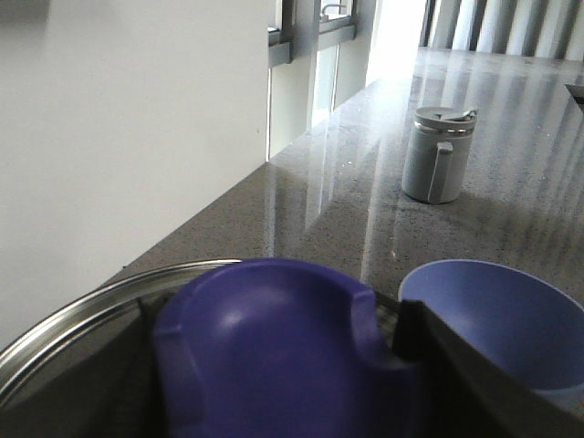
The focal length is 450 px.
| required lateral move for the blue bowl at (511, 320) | right |
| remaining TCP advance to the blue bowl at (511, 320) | 22.7 cm |
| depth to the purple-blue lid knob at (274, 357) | 9.3 cm |
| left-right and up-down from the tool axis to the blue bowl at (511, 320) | right by 19.0 cm, down by 16.0 cm |
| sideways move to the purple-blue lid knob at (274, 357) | left by 0.4 cm |
